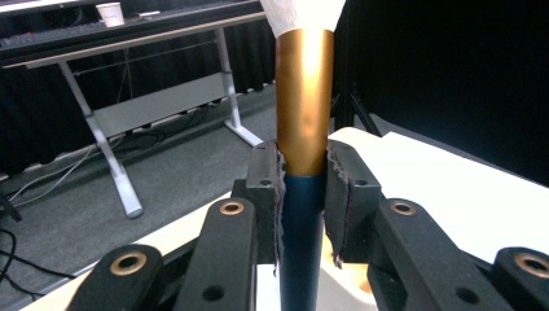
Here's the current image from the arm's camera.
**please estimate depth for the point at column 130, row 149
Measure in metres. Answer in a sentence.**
Measured from the camera, the point at column 130, row 149 is 1.781 metres away.

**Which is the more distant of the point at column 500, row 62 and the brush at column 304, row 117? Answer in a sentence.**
Of the two, the point at column 500, row 62 and the brush at column 304, row 117, the farther is the point at column 500, row 62.

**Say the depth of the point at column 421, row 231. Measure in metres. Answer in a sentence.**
Relative to the camera, the point at column 421, row 231 sits at a depth of 0.063 metres.

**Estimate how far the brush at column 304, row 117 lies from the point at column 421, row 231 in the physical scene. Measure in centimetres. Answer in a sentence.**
The point at column 421, row 231 and the brush at column 304, row 117 sit about 4.7 centimetres from each other.

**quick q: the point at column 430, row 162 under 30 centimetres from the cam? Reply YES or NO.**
NO

